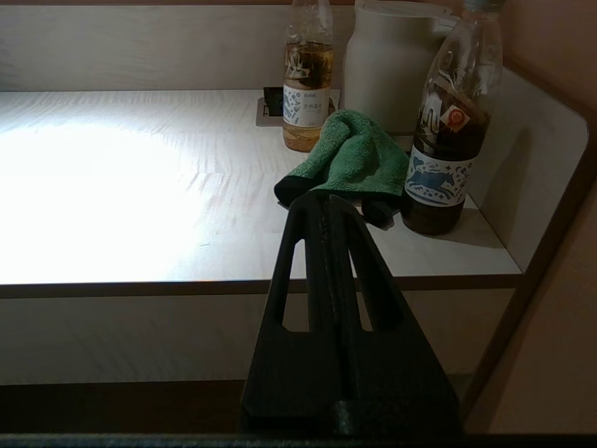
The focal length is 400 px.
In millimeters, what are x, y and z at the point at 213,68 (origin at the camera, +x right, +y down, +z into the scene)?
(-163, -295, 756)

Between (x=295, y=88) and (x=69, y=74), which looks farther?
(x=69, y=74)

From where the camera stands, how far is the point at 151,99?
2.406 feet

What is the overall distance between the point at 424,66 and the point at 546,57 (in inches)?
5.34

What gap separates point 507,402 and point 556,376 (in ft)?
0.337

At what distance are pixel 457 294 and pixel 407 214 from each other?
0.316 ft

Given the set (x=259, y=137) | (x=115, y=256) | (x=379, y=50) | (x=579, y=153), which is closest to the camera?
(x=579, y=153)

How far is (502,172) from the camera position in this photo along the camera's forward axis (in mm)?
417

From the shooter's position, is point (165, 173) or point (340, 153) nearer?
point (340, 153)

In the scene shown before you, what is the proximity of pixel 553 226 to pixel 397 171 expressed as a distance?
0.548ft

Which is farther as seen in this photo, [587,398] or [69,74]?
[69,74]

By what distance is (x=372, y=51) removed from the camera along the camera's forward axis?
48.7cm

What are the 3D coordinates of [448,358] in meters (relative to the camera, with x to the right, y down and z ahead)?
(0.176, 0.158, 0.472)

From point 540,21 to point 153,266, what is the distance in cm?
44.0

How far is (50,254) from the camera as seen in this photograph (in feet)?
1.293

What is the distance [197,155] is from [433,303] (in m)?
0.370

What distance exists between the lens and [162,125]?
0.644 metres

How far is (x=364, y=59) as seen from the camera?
1.636ft

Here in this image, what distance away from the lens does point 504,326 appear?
1.435 ft

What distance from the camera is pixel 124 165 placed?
1.767ft

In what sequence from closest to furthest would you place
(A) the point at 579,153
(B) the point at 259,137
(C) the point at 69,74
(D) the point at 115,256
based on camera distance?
1. (A) the point at 579,153
2. (D) the point at 115,256
3. (B) the point at 259,137
4. (C) the point at 69,74

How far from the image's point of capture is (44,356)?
0.428 metres

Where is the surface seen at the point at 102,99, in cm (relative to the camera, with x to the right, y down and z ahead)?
(-36.6, -23.2, 73.6)
